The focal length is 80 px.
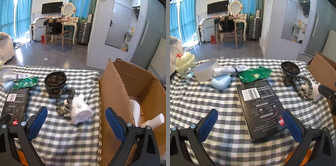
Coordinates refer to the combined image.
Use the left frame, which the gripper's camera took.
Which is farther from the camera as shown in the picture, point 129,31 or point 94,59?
point 129,31

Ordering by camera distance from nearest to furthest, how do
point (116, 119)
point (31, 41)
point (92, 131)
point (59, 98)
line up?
point (116, 119)
point (92, 131)
point (59, 98)
point (31, 41)

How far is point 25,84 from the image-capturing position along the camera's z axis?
0.651 ft

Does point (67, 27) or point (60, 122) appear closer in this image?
point (60, 122)

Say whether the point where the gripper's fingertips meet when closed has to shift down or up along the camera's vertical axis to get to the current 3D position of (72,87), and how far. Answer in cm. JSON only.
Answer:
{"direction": "up", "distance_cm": 2.6}

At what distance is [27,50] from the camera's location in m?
1.534

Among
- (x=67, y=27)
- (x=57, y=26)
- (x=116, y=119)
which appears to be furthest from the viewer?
(x=67, y=27)

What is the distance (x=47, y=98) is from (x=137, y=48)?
1448 mm

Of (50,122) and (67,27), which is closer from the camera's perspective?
(50,122)

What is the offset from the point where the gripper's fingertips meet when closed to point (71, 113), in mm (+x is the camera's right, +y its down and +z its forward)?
(-13, 21, 25)

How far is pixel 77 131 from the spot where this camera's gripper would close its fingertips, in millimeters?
68

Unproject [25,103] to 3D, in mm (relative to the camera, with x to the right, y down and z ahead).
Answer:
(-143, 51, 152)

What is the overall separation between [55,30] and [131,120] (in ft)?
5.449

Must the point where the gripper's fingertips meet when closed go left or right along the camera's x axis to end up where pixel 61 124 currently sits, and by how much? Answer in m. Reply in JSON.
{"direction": "left", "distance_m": 0.040}

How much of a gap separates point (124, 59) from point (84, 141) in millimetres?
1320

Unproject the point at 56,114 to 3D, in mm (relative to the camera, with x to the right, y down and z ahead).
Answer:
(-64, 78, 176)

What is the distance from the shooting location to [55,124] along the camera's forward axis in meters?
0.158

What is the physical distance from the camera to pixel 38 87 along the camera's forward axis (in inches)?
8.77

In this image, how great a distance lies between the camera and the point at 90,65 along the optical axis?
1325 mm

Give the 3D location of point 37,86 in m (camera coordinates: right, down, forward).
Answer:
(-0.145, 0.012, 0.224)

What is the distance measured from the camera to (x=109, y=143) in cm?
11.4

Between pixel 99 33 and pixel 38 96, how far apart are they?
1.083 metres

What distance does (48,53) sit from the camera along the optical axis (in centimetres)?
147.5

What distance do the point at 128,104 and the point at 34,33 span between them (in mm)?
2945

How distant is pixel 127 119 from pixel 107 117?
36mm

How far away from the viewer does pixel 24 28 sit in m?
1.964

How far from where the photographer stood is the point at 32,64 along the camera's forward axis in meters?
1.158
